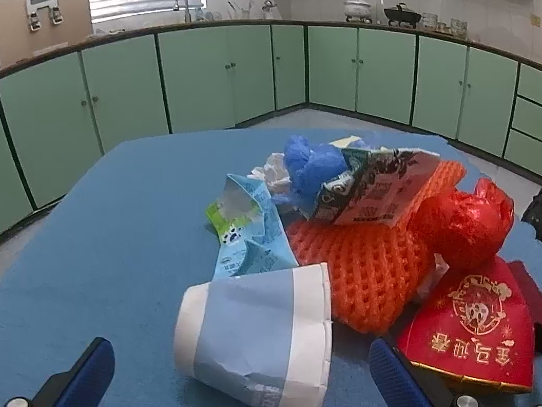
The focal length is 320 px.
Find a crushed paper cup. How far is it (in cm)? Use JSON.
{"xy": [252, 337], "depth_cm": 14.3}
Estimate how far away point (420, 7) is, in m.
1.651
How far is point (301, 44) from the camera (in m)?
2.103
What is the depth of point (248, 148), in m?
0.429
